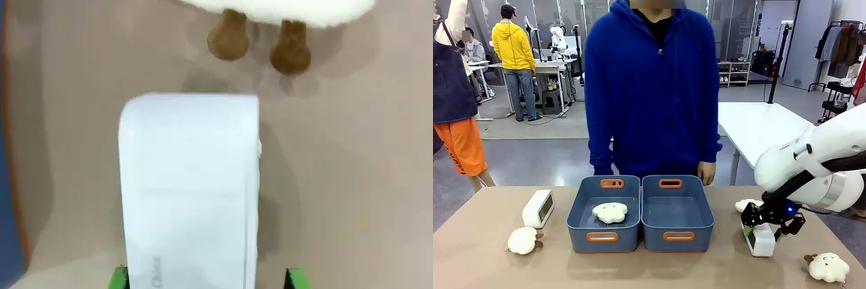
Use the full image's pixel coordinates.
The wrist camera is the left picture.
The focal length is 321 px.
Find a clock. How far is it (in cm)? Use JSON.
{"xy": [190, 231], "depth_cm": 10.4}
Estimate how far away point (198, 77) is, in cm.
15.9
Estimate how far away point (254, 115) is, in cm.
9.6
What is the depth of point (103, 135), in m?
0.176
